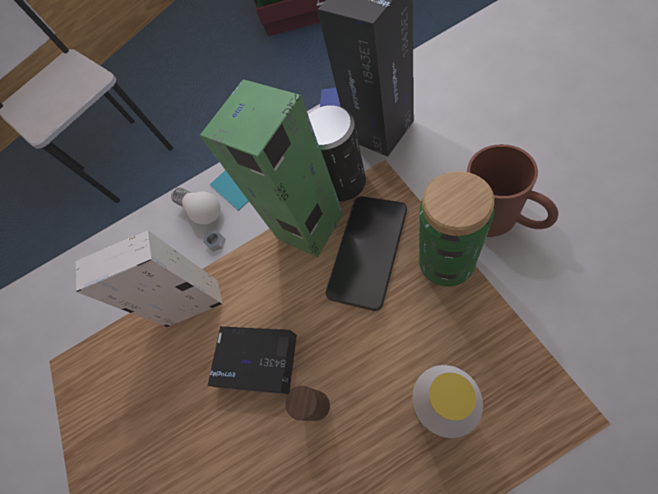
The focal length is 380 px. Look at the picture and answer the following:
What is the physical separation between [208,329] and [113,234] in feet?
0.817

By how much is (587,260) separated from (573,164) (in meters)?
0.135

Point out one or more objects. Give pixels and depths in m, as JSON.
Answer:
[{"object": "phone", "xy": [367, 253], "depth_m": 0.487}, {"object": "can", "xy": [340, 150], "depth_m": 0.437}, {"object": "bulb", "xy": [197, 205], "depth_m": 0.531}, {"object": "box", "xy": [147, 280], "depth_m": 0.400}]

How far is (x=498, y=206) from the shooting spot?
405 mm

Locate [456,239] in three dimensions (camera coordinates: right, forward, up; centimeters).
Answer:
(11.4, 33.9, 0.7)

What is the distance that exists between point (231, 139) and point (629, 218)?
0.458m

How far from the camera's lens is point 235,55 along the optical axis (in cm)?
222.2

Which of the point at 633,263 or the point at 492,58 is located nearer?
the point at 633,263

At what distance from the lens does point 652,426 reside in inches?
14.17

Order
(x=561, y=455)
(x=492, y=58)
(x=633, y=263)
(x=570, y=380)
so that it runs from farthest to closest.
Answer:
1. (x=492, y=58)
2. (x=633, y=263)
3. (x=570, y=380)
4. (x=561, y=455)

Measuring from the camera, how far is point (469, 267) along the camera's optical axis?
0.408 metres

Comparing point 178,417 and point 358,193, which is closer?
point 178,417

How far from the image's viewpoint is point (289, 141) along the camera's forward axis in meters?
0.348

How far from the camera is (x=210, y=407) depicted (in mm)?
454

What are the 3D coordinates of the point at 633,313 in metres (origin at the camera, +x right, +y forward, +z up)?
(0.325, 0.403, -0.071)

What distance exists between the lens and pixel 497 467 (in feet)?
1.218

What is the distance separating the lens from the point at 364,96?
18.51 inches

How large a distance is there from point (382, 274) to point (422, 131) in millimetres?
236
